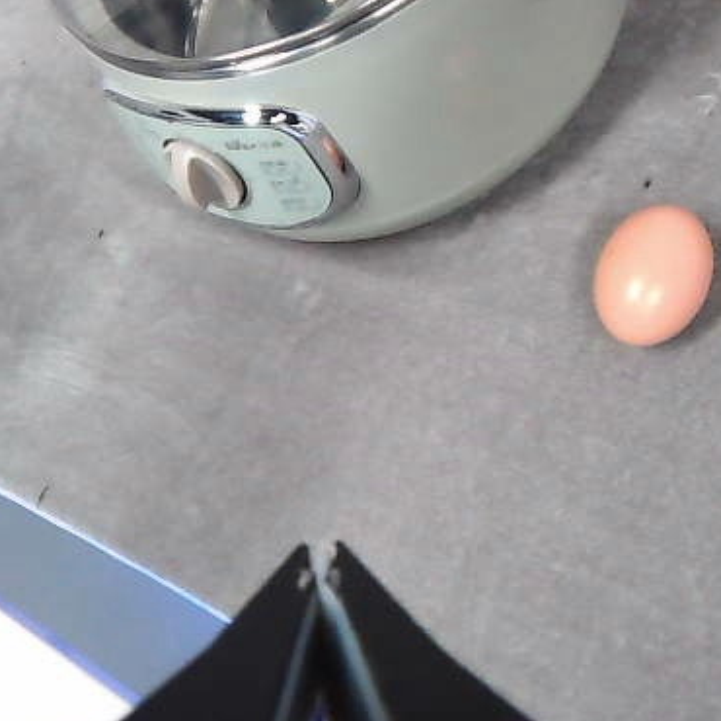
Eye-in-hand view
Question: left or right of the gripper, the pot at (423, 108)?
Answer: For alignment with the pot at (423, 108), the direction of travel is right.

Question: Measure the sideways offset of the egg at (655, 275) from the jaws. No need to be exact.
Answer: The lateral shift required before the jaws line up with the egg at (655, 275) is 13 cm right.

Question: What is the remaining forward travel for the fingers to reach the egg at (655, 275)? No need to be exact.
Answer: Counting only the direction the gripper points, the egg at (655, 275) is ahead of the jaw tips by 22 cm.

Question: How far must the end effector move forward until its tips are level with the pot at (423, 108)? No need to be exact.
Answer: Along the gripper's pointing direction, the pot at (423, 108) lies ahead of the fingertips by 24 cm.

